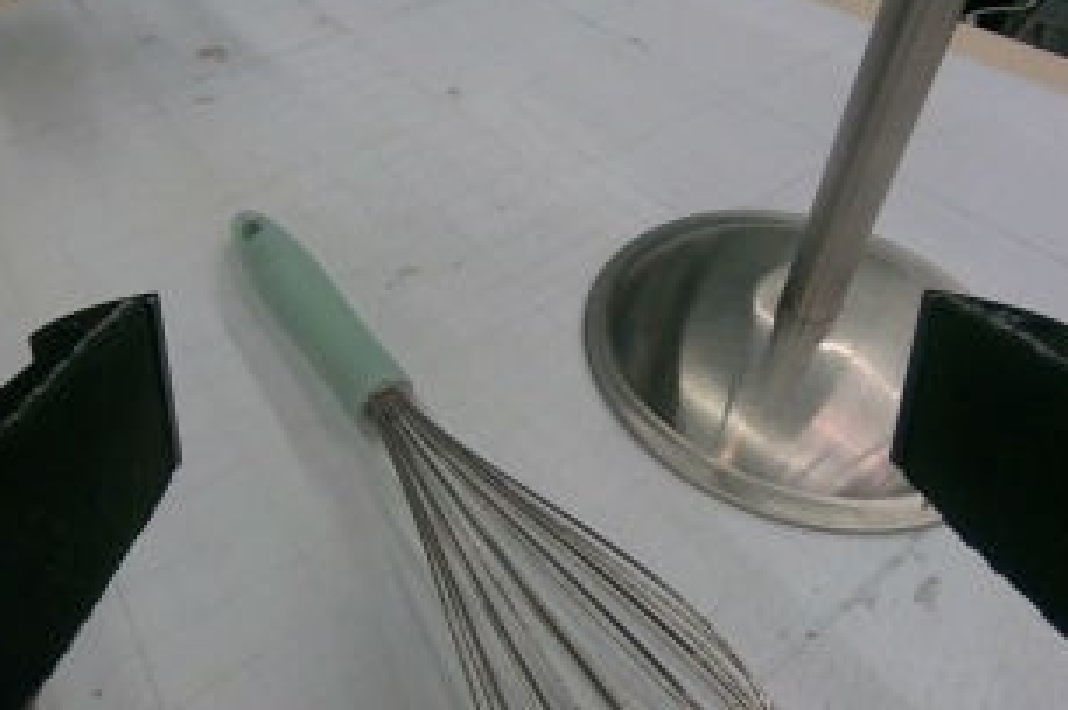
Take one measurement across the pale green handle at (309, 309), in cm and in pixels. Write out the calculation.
Physical size ≈ 2.3 cm
Edges: (283, 330), (336, 289)
Apparent size = √((336 − 283)² + (330 − 289)²) = 67 px
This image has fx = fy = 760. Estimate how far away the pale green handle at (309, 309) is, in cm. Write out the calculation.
Depth = focal length × physical size ÷ apparent size = 760 × 2.3 ÷ 67 = 26.1 cm
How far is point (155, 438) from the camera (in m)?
0.086
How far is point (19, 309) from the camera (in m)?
0.301
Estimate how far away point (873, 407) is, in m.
0.239
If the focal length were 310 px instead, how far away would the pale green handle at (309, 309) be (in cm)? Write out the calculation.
Depth = focal length × physical size ÷ apparent size = 310 × 2.3 ÷ 67 = 10.6 cm
